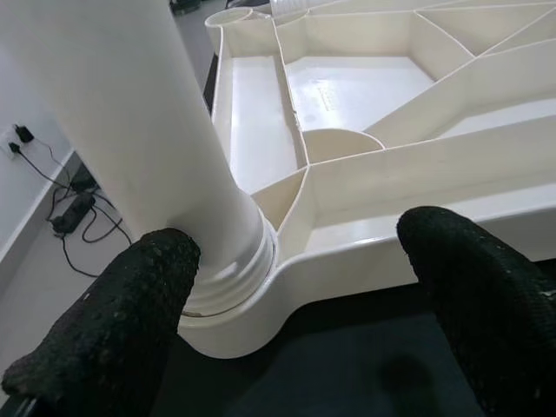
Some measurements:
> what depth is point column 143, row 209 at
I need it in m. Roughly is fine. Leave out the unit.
0.10
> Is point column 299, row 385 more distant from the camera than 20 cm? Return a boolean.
False
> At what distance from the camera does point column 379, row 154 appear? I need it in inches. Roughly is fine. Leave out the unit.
6
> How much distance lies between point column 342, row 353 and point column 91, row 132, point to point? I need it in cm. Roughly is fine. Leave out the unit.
10
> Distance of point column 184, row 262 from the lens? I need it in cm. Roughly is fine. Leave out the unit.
9
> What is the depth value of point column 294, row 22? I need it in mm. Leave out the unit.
324
